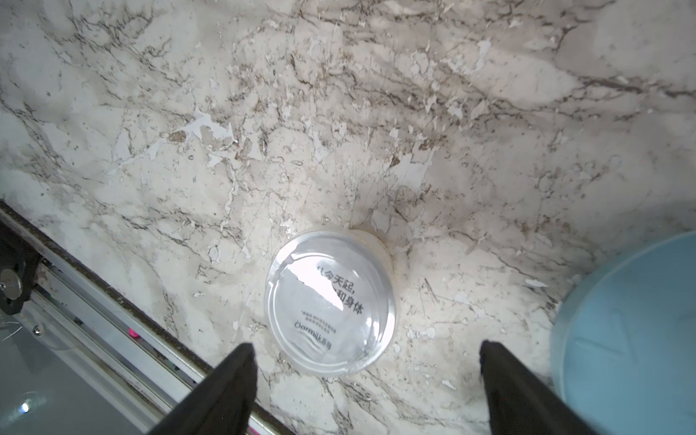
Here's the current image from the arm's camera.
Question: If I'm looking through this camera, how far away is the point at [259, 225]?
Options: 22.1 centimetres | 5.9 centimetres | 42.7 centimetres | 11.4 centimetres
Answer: 22.1 centimetres

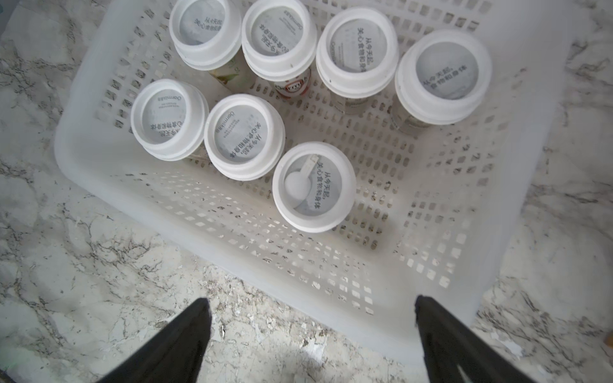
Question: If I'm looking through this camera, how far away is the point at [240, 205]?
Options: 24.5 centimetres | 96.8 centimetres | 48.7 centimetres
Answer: 24.5 centimetres

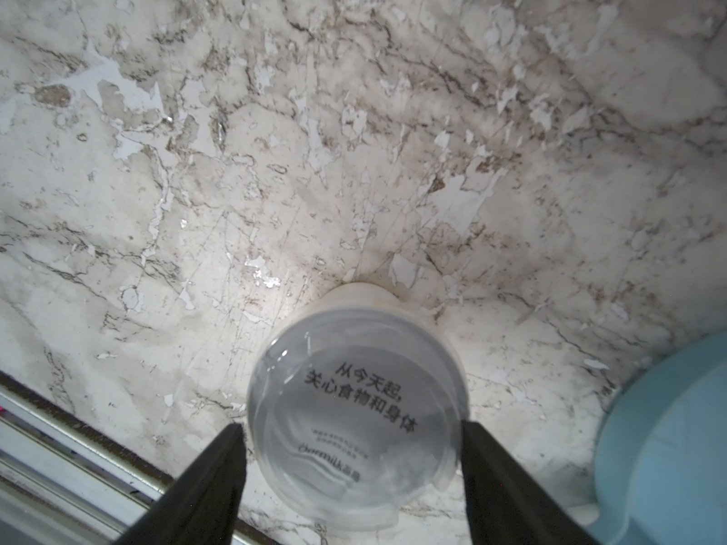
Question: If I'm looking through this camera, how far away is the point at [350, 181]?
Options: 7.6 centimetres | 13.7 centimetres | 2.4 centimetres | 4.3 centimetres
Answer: 13.7 centimetres

